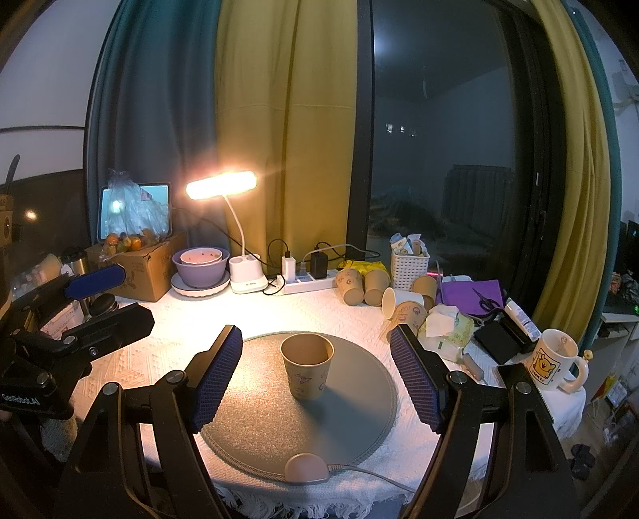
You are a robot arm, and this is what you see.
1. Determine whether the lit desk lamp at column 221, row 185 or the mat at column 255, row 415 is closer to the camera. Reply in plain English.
Measured from the camera, the closer of the lit desk lamp at column 221, row 185 and the mat at column 255, row 415 is the mat.
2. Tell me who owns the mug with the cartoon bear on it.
I can't tell who owns the mug from a photo.
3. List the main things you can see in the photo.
A desk lamp, paper cups, a mug, a round grey mat, bowls, a cardboard box, a power strip, a white basket, curtains and black robot grippers are in view.
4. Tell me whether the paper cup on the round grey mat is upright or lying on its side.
Standing upright
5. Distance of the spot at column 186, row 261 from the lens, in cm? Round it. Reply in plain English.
Looking through the camera, the spot at column 186, row 261 is about 59 cm away.
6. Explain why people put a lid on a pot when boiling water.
A lid traps heat and steam, so the water boils faster and uses less energy.
